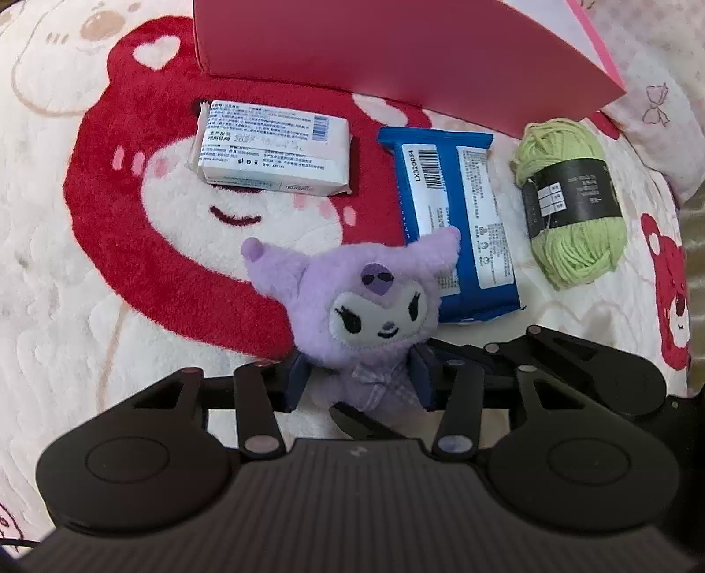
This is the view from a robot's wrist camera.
what is distance of the white pack at column 274, row 150 to the camera
[cm]
Answer: 15.4 centimetres.
Need to know the nearer one: the open pink box at column 397, row 44 or the fluffy white blanket at column 87, row 309.
Answer: The fluffy white blanket.
What's the z-distance of the purple plush doll at column 375, row 300 from the camera, in cm?
Answer: 12.4 centimetres.
How far from the camera would you say the spot at pixel column 170, row 152 is, in cm?
Answer: 15.0 centimetres.
Given the spot at pixel column 552, row 116 and the spot at pixel column 168, row 118, return the one farther from the camera.
Answer: The spot at pixel column 552, row 116.
please estimate depth for the spot at pixel column 361, row 44
[cm]
Answer: 15.2 centimetres.
